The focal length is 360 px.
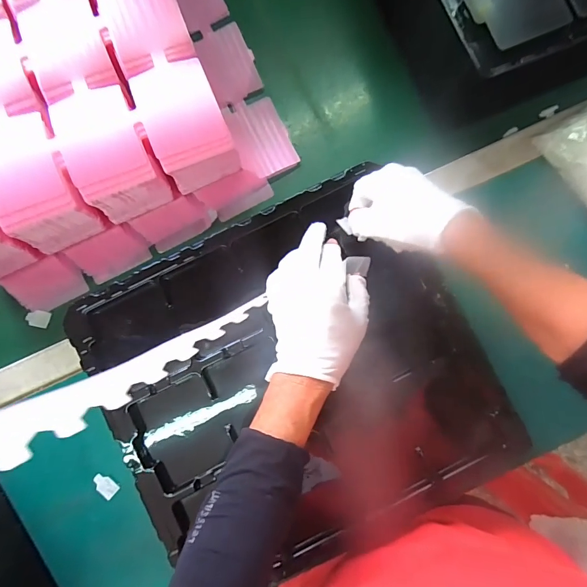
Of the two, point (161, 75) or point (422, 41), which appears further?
point (422, 41)

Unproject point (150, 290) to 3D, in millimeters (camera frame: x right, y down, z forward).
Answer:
(-145, -3, 369)

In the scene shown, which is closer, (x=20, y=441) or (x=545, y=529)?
(x=20, y=441)

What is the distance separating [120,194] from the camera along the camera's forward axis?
1.188ft

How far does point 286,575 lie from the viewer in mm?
340

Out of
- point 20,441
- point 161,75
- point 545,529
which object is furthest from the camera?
point 545,529

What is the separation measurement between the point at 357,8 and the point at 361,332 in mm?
403

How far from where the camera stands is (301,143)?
0.436 meters

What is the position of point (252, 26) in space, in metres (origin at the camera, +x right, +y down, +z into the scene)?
(-0.050, -0.327, 0.442)

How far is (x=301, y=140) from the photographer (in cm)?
43.6

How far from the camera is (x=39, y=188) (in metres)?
0.346

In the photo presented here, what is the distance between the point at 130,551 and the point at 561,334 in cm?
47.2

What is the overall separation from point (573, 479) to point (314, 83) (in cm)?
124.3

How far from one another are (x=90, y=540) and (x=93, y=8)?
55.3 cm

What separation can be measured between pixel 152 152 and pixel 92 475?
346mm

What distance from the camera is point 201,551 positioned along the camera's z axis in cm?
25.4

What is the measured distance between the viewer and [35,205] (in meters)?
0.349

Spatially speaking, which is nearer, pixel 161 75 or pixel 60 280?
pixel 161 75

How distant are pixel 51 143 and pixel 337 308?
315 mm

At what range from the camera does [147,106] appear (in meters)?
0.353

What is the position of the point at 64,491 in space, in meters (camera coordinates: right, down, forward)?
(-0.240, 0.208, 0.379)

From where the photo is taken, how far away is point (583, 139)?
387 millimetres

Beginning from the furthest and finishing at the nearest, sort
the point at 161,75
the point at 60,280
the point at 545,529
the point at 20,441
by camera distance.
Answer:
the point at 545,529, the point at 60,280, the point at 161,75, the point at 20,441
